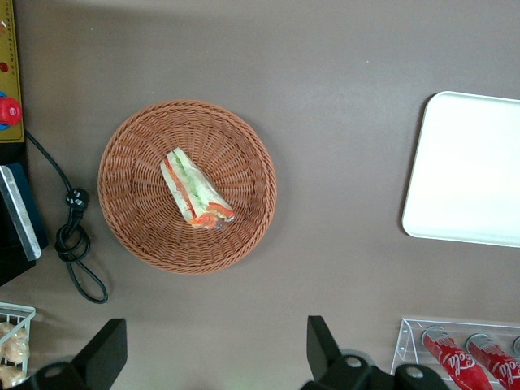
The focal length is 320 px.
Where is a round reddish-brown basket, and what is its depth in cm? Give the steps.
Pixel: (138, 231)
Endpoints: (97, 187), (276, 187)
Size in pixels = 276 − 97 = 179 px
Real size ≈ 29.5 cm
Distance from the camera = focal length × real size ÷ size in pixels = 320 × 29.5 ÷ 179 = 52.7 cm
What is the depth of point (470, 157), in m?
0.568
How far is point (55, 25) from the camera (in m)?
0.513
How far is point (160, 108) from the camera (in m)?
0.499
